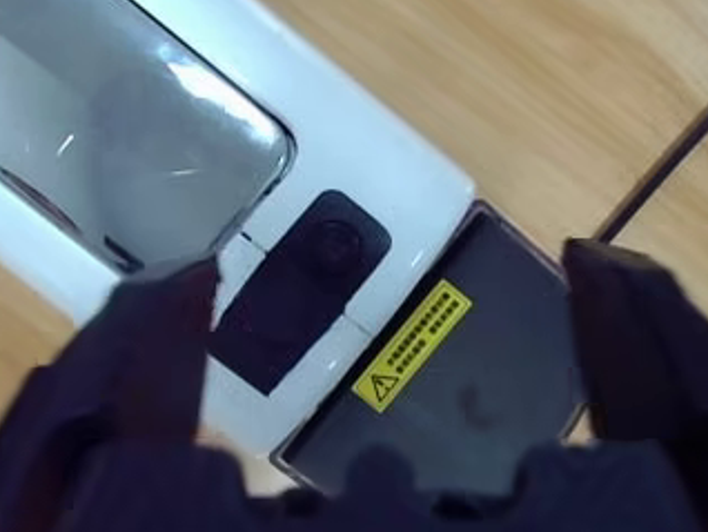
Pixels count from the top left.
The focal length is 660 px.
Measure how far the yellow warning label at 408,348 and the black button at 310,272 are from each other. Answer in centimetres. approximately 6.3cm
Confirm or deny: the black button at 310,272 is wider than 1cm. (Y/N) Y
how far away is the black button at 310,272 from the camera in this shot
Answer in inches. approximately 5.9in
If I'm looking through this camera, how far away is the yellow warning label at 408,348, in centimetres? approximately 20.4cm
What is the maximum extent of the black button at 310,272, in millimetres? approximately 48mm
